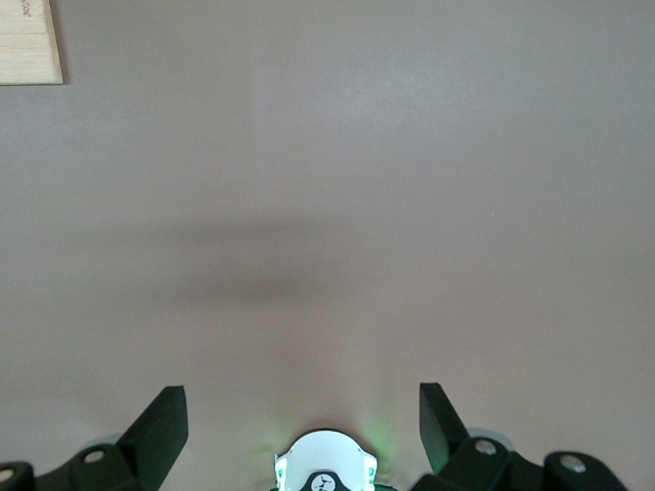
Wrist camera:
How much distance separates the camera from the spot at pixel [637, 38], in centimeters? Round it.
56 cm
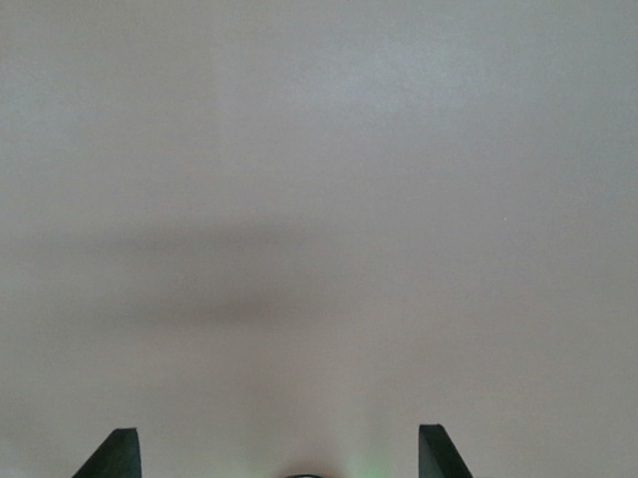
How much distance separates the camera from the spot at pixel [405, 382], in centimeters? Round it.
68 cm
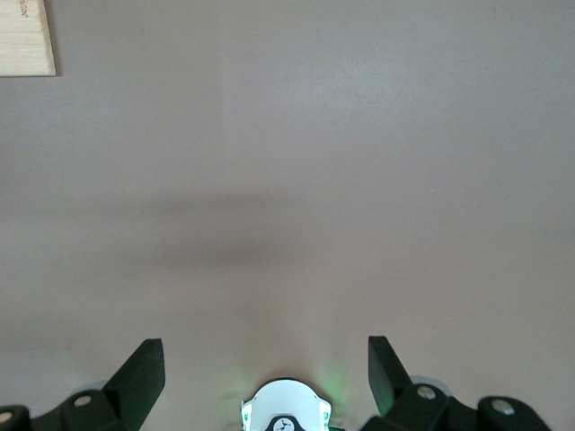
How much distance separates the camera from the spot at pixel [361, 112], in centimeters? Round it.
60 cm
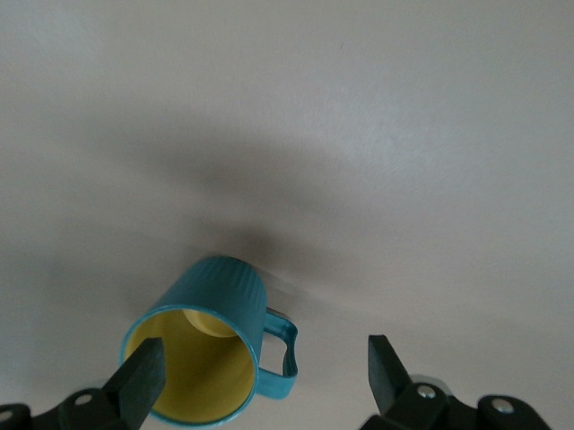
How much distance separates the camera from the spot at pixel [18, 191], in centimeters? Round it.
28 cm
